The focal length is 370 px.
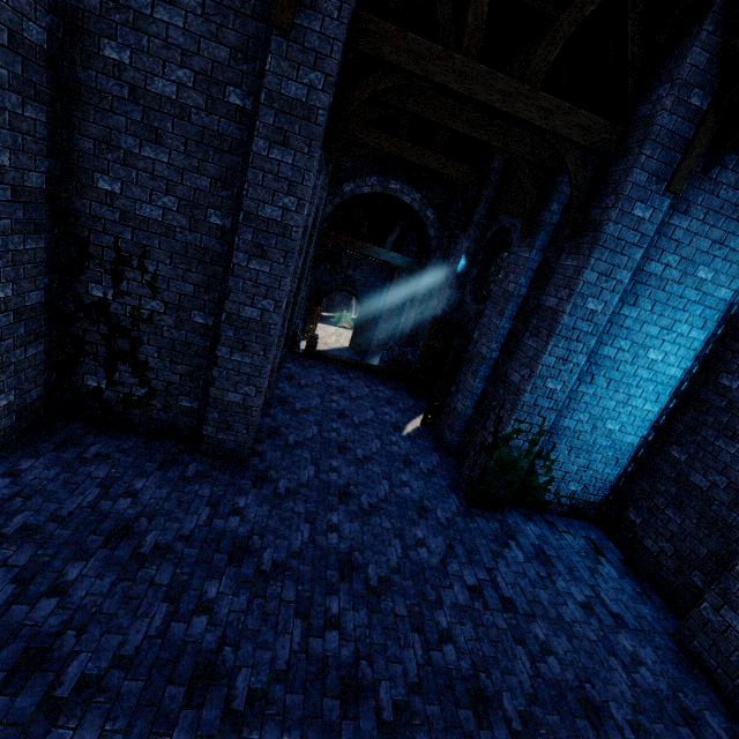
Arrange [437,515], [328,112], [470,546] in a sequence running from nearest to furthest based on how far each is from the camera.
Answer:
[328,112], [470,546], [437,515]

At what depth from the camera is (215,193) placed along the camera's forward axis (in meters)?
5.29

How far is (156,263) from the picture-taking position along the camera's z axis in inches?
219

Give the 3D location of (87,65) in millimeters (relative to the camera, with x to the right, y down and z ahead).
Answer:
(-3549, -3824, 4645)

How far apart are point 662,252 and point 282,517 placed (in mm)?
7579

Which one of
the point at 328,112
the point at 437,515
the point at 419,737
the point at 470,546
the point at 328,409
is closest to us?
the point at 419,737

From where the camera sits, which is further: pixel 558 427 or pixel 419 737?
pixel 558 427

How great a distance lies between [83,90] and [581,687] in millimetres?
9902

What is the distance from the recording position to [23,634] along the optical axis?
3496 millimetres

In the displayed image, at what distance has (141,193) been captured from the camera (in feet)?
17.1

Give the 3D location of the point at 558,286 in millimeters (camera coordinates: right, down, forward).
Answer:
(3277, -1433, 6414)

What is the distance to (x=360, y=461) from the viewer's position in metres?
7.81

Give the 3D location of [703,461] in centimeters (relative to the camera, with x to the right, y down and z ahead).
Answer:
(593, 163, 655)

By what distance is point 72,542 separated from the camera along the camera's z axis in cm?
443

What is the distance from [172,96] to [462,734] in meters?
8.22

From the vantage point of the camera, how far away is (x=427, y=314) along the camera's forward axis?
14148 mm

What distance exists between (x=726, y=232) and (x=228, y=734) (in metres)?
9.52

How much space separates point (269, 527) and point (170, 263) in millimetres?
4229

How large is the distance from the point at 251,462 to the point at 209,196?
4405mm

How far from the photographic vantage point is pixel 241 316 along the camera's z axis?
5.68 metres

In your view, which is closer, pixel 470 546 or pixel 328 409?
pixel 470 546

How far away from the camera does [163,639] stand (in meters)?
3.80

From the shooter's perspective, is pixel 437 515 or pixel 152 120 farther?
pixel 437 515
